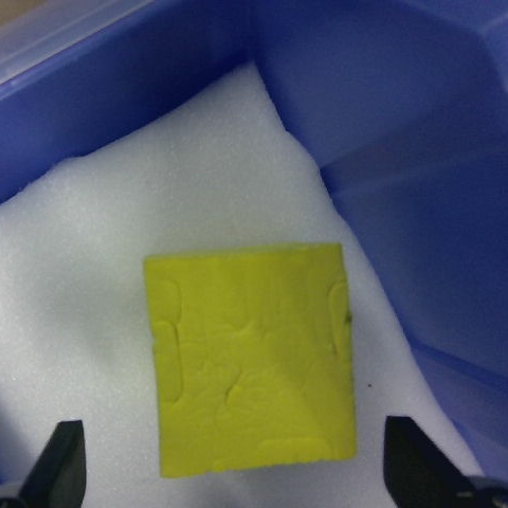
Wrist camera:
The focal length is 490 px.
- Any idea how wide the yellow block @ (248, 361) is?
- 5.6 cm
